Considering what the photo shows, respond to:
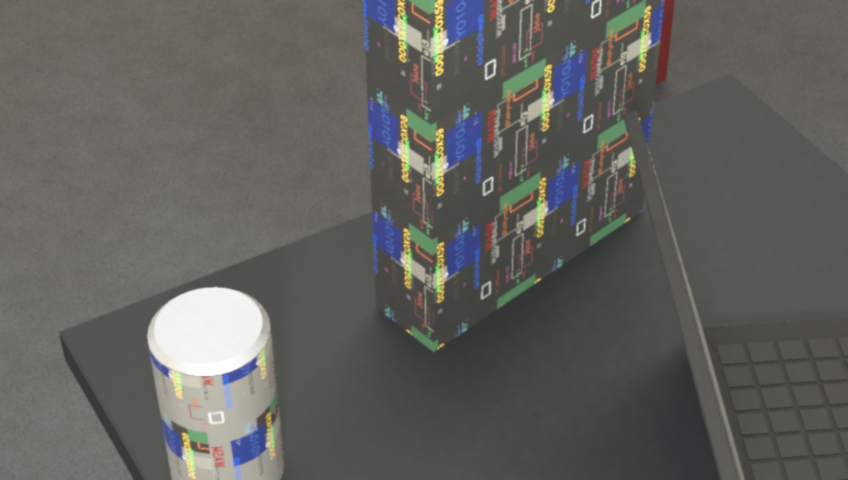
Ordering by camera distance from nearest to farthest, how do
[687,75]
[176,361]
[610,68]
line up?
[176,361] < [610,68] < [687,75]

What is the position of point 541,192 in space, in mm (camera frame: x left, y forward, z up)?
(-73, 1055, 30)

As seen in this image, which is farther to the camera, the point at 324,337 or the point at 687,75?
the point at 687,75

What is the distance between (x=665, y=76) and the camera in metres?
2.769

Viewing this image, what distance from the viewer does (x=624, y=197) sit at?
3.710 feet

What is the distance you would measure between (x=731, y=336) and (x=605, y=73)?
0.182m

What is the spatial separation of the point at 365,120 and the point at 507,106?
174.1 centimetres

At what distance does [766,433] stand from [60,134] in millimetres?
1892

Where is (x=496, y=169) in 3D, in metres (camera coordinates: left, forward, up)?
(-0.043, 1.007, 0.042)

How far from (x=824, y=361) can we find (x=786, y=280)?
86mm

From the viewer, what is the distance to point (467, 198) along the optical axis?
100.1 centimetres

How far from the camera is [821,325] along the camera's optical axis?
3.477 feet

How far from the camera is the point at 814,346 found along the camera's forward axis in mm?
1045

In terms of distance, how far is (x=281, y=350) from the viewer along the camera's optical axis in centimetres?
106.5

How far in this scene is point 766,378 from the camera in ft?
3.365

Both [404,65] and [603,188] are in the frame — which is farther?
[603,188]

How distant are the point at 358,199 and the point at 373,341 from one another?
1.508m

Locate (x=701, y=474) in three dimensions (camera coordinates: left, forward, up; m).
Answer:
(-0.162, 0.988, -0.137)

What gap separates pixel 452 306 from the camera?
1.050m

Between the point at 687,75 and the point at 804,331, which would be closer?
the point at 804,331

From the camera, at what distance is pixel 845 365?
1.034 meters

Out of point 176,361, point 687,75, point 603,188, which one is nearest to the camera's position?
point 176,361

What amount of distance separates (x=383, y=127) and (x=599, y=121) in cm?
15.6
